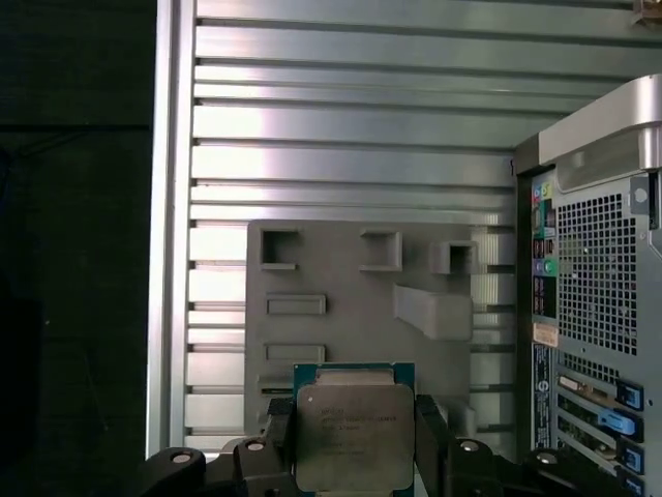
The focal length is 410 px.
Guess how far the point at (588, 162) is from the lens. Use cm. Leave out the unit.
31

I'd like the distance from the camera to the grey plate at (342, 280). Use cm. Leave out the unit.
40

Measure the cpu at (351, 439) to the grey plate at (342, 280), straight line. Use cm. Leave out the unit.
25

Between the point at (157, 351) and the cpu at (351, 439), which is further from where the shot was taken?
point at (157, 351)

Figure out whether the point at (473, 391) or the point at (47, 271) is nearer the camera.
point at (473, 391)

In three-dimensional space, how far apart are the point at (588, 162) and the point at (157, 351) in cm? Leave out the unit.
41

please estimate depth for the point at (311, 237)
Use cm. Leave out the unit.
40

